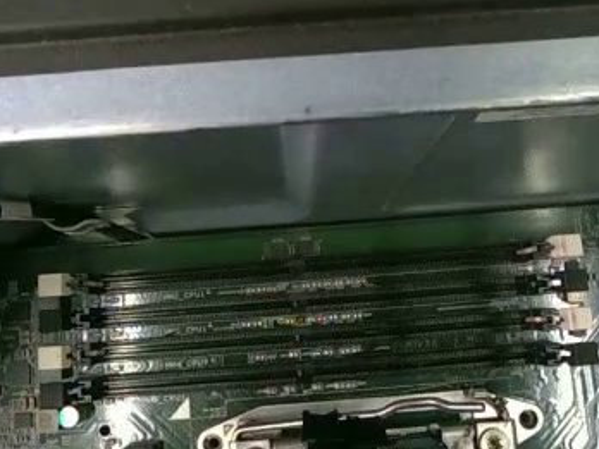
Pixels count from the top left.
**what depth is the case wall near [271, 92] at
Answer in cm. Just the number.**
6.6

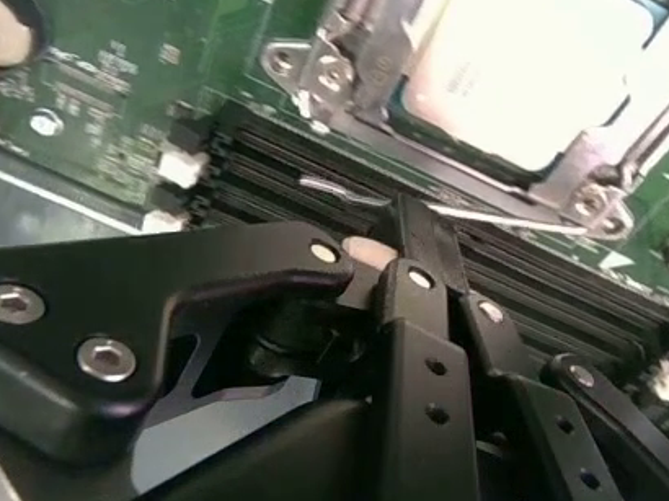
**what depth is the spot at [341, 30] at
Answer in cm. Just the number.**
14.4

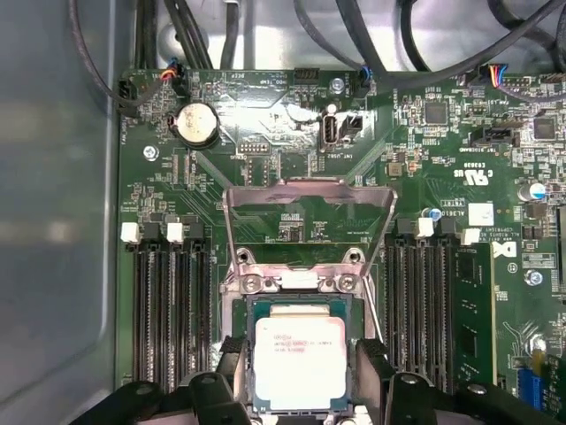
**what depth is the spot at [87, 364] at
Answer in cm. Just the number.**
15.2

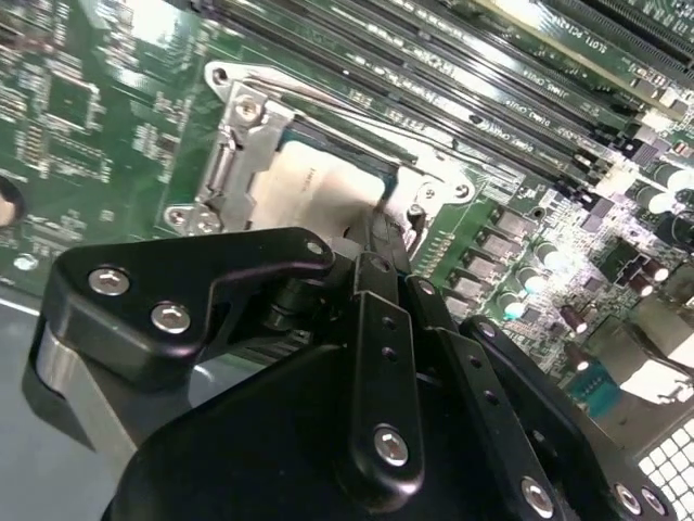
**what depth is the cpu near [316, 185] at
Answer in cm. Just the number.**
15.3

